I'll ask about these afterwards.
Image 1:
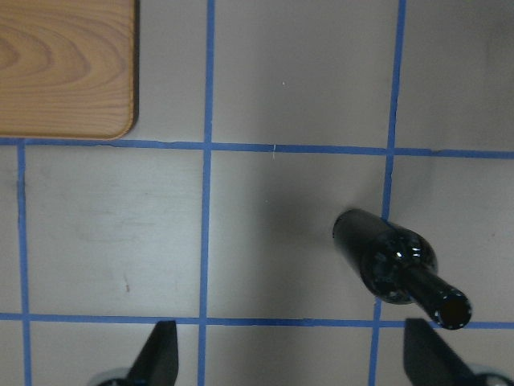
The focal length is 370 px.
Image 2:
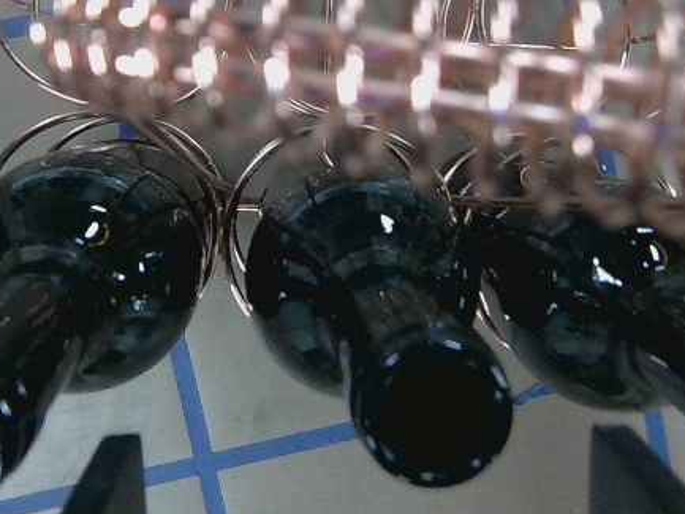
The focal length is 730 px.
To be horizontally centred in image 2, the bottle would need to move right.
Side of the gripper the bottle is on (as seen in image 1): right
